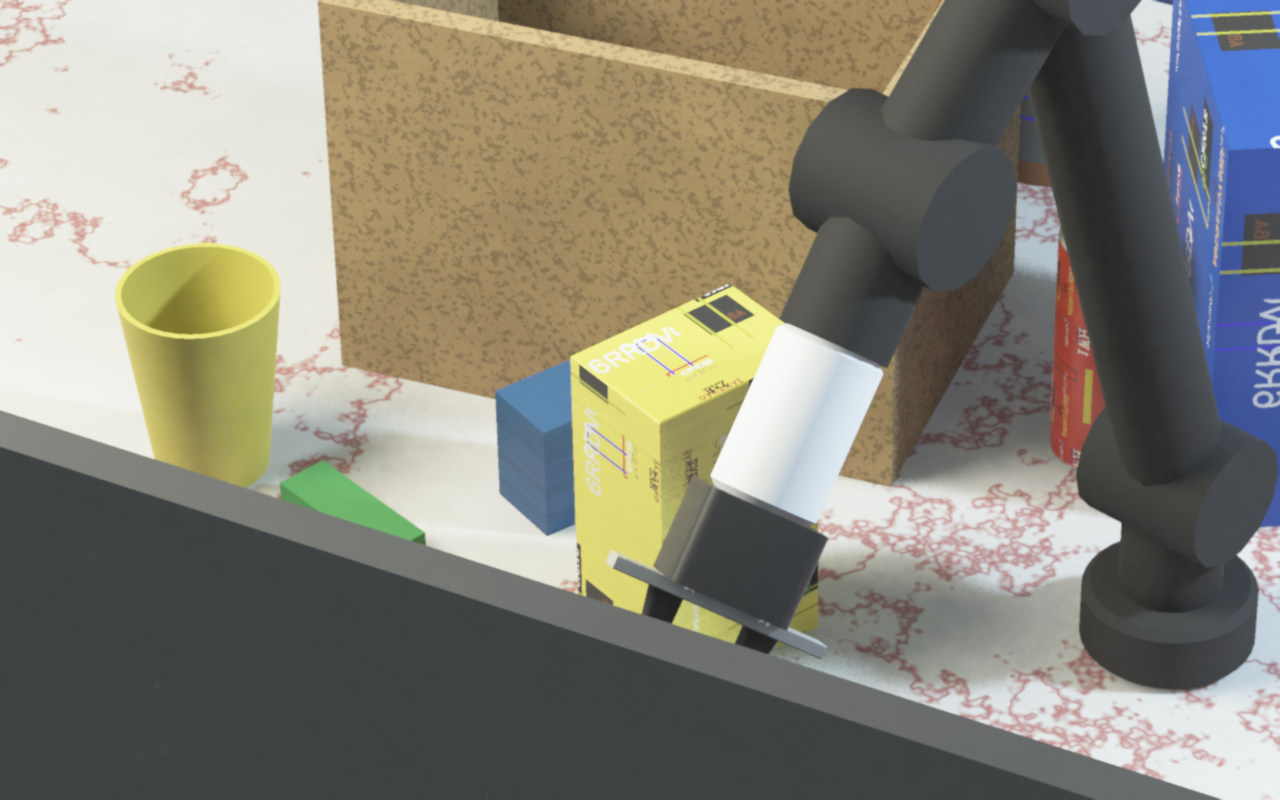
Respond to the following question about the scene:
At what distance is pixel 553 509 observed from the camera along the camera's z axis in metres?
2.320

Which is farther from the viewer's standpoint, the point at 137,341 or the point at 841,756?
the point at 137,341

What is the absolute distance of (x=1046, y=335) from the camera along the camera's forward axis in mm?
2457

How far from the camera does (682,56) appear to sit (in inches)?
97.97

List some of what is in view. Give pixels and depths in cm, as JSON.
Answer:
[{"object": "cup", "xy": [204, 356], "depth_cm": 229.4}]

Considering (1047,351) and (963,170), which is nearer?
(963,170)

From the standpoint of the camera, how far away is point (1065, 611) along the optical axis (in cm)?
227.3

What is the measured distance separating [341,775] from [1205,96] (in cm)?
62.9

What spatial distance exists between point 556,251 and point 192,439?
20.3 cm

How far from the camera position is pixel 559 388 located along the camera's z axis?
231.9 cm

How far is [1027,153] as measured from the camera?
100.72 inches

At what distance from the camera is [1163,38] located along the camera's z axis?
8.819 ft

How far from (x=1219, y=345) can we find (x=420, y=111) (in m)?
0.409

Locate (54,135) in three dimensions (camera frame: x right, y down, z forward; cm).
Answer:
(-32.5, -14.7, 262.6)

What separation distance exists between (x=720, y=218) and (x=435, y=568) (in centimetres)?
56.3

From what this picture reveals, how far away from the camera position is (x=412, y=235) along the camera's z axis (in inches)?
93.62

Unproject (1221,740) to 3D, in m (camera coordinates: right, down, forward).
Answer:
(0.270, 0.158, 2.195)

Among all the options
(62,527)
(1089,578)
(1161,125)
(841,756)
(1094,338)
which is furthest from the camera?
(1161,125)
